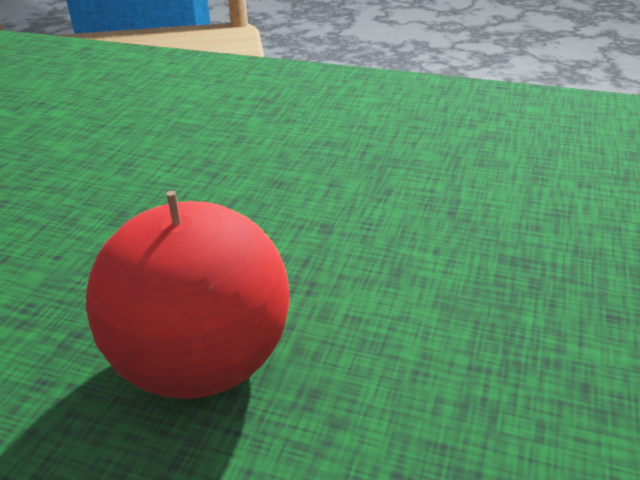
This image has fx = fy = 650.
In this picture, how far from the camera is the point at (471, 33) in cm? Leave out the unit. 235.7
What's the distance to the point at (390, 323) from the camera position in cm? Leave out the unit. 23.3
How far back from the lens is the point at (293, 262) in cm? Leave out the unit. 26.3
